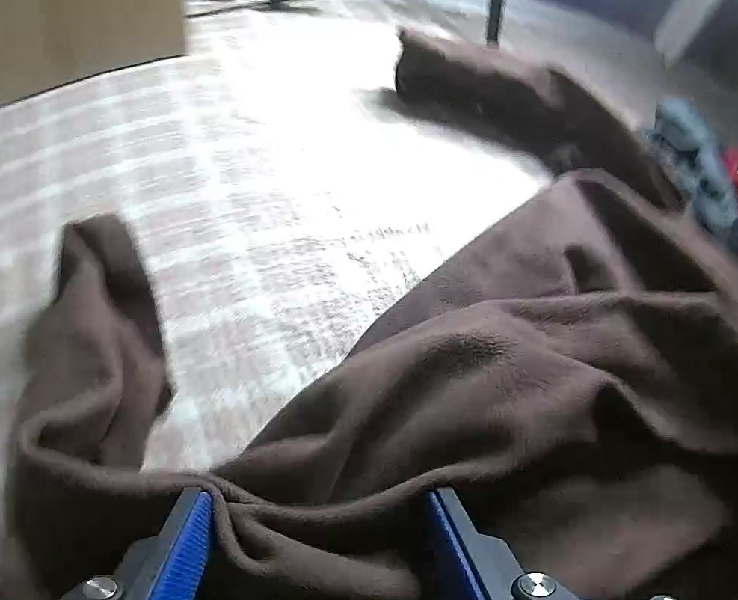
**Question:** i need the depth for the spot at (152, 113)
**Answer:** I'd say 25.7cm.

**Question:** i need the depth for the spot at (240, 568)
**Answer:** I'd say 9.3cm.

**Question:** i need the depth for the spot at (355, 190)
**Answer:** I'd say 25.8cm.

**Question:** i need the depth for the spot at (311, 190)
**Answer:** I'd say 25.0cm.

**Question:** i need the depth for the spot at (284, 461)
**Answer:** I'd say 12.1cm.

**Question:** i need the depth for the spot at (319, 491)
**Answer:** I'd say 11.7cm.

